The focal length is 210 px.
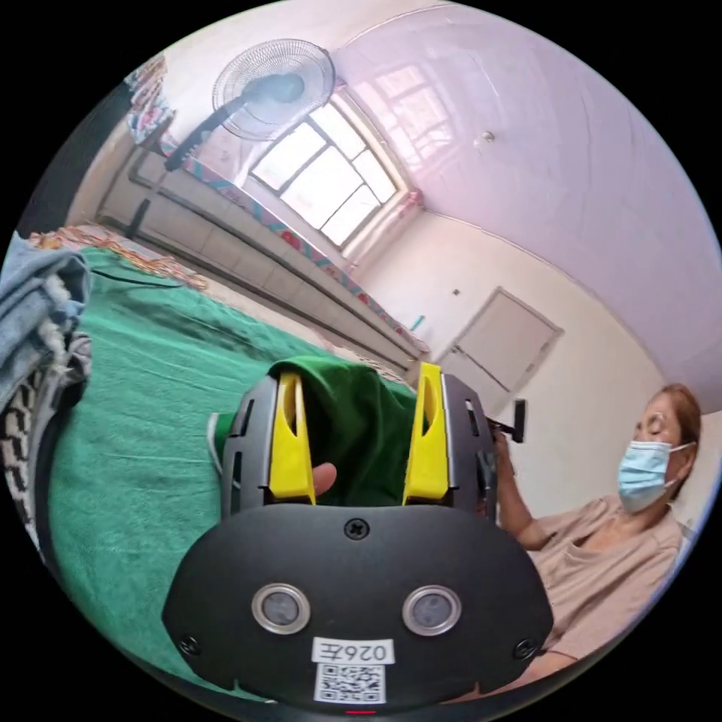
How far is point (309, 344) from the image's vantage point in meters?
1.24

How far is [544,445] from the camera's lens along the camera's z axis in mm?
2905

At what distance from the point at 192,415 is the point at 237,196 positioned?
181.9cm

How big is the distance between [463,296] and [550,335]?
2080 millimetres

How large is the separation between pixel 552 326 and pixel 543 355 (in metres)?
0.66

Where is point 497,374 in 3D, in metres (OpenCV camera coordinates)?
(2.636, 0.116, 3.712)

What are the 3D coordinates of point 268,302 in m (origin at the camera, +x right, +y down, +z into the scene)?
(-1.012, -0.702, 2.050)

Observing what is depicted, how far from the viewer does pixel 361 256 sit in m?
5.20

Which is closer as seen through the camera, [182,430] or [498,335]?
[182,430]

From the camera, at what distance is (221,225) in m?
1.29

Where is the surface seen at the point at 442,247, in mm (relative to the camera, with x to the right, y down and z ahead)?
(2043, -3162, 4792)

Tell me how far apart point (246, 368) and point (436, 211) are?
673.5cm

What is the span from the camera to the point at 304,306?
232.8 centimetres

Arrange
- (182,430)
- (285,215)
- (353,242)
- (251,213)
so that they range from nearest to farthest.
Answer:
(182,430), (251,213), (285,215), (353,242)

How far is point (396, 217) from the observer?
4857mm

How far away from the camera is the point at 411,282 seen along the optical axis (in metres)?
5.04

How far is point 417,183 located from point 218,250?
17.821 feet

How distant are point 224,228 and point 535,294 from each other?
5335mm

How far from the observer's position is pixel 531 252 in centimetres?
361.7

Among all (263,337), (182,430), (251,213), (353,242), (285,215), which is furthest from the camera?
(353,242)

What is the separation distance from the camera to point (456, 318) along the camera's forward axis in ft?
14.26

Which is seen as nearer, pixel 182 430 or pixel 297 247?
pixel 182 430
